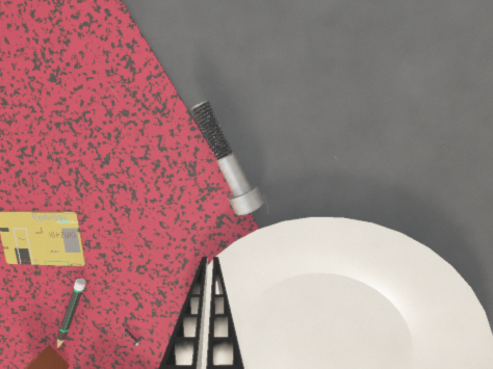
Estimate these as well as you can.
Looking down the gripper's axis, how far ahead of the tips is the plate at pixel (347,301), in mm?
75 mm
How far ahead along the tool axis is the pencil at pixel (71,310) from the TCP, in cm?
10.9 cm
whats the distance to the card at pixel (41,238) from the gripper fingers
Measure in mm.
227 mm
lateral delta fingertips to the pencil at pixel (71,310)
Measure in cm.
14.0 cm to the left
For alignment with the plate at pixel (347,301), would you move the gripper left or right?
right
